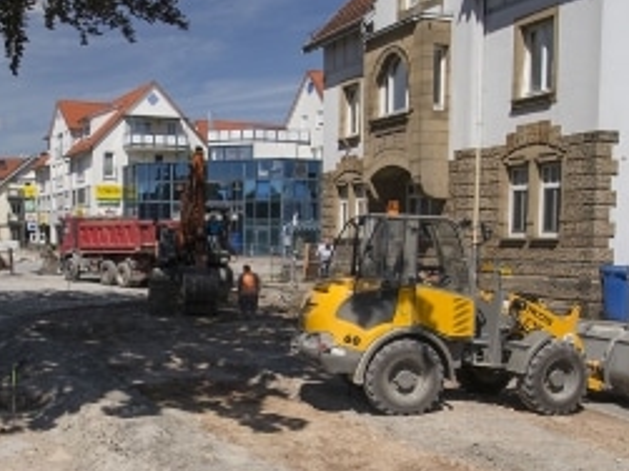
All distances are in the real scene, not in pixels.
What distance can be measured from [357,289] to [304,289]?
1323cm

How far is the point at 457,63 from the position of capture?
71.9 feet

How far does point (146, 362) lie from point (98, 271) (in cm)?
1756

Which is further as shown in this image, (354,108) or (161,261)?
(354,108)

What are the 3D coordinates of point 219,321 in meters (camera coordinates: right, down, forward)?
(-1.99, 1.79, 18.66)

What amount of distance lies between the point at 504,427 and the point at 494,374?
138cm

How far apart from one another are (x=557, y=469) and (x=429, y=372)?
228 cm

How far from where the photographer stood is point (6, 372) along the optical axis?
1257cm

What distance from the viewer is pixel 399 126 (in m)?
22.8

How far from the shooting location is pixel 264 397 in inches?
452

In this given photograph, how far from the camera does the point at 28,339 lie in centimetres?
1531

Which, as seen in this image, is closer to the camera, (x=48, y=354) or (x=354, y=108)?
(x=48, y=354)

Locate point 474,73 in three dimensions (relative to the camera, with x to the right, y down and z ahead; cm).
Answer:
(345, -353, 2150)

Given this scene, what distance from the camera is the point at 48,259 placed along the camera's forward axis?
118 ft

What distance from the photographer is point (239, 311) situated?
19983 millimetres

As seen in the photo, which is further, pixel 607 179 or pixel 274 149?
pixel 274 149

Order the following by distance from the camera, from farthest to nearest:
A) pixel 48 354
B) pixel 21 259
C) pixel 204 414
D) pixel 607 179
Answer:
1. pixel 21 259
2. pixel 607 179
3. pixel 48 354
4. pixel 204 414

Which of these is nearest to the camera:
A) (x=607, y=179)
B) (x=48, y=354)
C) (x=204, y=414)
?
(x=204, y=414)

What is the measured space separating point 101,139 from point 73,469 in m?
55.0

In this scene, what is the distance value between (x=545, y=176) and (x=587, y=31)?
295 centimetres

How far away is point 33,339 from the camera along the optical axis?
1532 centimetres

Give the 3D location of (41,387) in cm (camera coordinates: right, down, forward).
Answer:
(-354, 196, 1139)

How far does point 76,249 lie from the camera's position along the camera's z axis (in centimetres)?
3062
